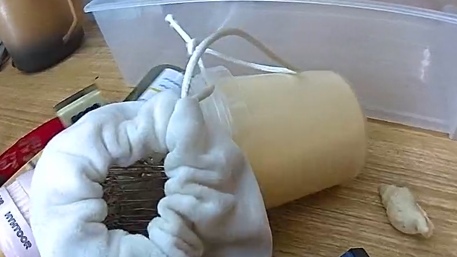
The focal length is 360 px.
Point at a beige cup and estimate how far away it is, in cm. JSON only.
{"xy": [296, 131], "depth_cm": 13.7}
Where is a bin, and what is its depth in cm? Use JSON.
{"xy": [343, 33], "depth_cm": 16.1}
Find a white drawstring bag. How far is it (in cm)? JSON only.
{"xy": [156, 241], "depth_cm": 8.8}
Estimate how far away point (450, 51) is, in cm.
13.7
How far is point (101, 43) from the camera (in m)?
0.349
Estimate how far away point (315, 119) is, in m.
0.140
